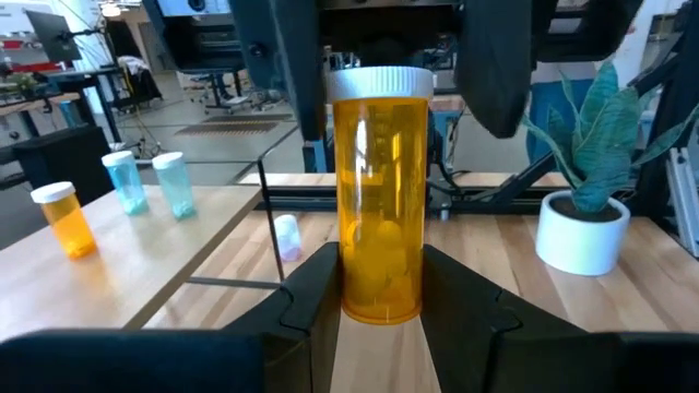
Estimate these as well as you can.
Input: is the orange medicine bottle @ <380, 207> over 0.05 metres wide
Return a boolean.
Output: false
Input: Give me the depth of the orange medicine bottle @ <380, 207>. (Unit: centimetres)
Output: 8.9 centimetres
